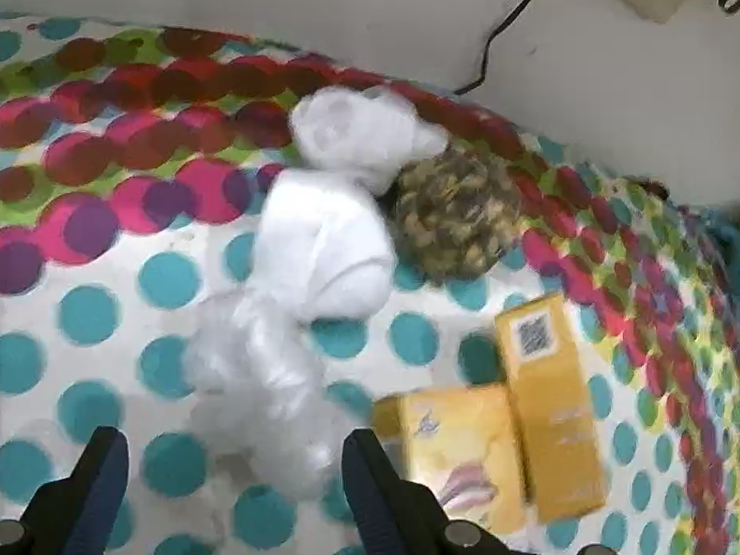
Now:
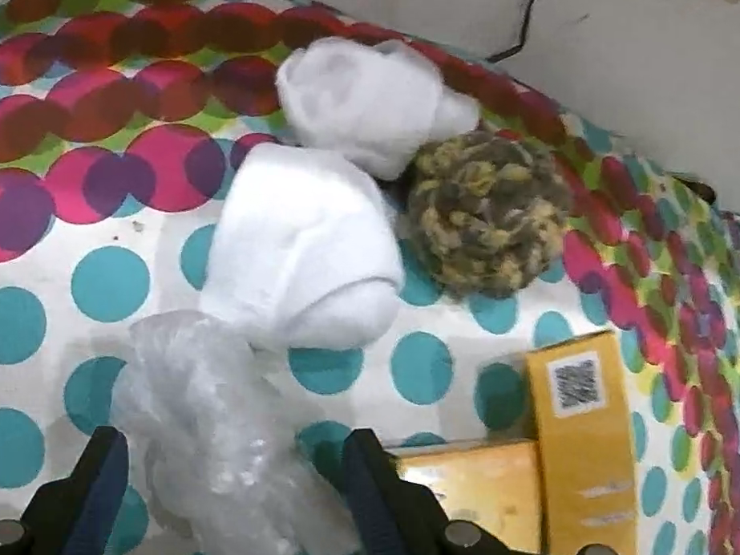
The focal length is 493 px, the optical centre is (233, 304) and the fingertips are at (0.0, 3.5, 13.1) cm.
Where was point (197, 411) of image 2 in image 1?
[256, 364]
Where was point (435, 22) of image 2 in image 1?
[411, 64]
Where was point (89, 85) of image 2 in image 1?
[138, 125]
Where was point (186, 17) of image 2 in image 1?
[210, 68]
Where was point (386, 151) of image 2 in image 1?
[377, 171]
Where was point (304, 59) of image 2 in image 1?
[311, 104]
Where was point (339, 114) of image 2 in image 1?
[341, 145]
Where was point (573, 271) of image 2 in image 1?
[533, 261]
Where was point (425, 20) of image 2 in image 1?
[400, 63]
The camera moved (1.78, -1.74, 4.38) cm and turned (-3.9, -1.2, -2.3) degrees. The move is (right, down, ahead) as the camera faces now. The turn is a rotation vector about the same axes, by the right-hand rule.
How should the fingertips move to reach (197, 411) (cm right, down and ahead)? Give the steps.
Match in image 1: (256, 364)
Lens distortion: small
Without the rotation = (256, 364) rotated by (3.9, 1.2, 2.3) degrees = (264, 331)
Parallax in y = 331 - 411 = -80 px
Pixels from centre = 331 - 304 = 27 px
Depth = (focal length * move down - pixels from centre * move ahead) / parallax = (493 * (-1.74) - 27 * 4.38) / (-80) = (-857.82 - 118.26) / (-80) = -976.08 / (-80) = 12.2 cm
Right of the camera = (x - centre x) * depth / focal length = (197 - 233) * 12.2 / 493 = -0.9 cm
Down from the camera = (y - centre y) * depth / focal length = (411 - 304) * 12.2 / 493 = 2.6 cm
Offset = (right, down, depth) - fingertips = (-0.9, 2.6, 12.2) - (0.0, 3.5, 13.1) = (-0.9, -0.9, -0.9) cm
Between the fingers? yes
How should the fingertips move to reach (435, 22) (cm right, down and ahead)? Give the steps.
Match in image 1: (411, 64)
Lens distortion: too large to triangulate
Estimated depth ~ 18.9 cm
Right of the camera ~ 9.4 cm
Down from the camera ~ -13.2 cm
Offset = (right, down, depth) - fingertips = (9.4, -13.2, 18.9) - (0.0, 3.5, 13.1) = (9.4, -16.7, 5.8) cm
Between the fingers? no
